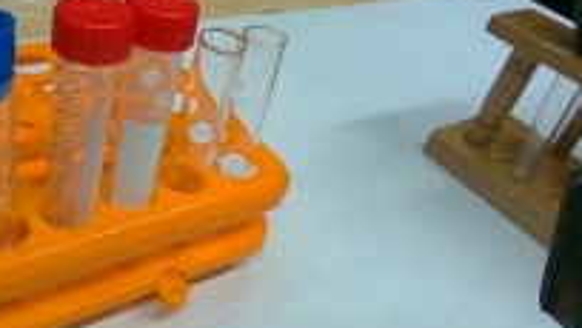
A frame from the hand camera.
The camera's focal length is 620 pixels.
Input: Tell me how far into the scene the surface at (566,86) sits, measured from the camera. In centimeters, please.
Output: About 31.7 cm.
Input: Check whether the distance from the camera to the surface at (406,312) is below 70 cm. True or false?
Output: True
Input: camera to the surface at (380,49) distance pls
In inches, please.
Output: Somewhere near 18.2 in.
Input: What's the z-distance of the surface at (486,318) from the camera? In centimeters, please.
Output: The surface at (486,318) sits about 27.8 cm away.
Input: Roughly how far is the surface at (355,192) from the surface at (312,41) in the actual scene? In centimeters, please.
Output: The distance is about 16.0 cm.
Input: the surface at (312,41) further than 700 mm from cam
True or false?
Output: False
